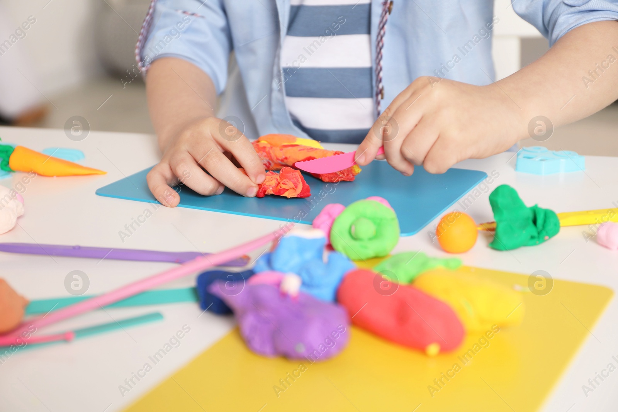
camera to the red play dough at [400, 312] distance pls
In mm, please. 347mm.
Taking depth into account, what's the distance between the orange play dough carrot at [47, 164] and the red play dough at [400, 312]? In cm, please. 37.0cm.
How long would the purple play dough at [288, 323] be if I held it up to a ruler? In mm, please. 64mm.
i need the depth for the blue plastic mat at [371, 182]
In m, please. 0.565m.
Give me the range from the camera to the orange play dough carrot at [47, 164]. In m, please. 0.614m.
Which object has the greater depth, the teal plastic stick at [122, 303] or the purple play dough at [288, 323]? The teal plastic stick.
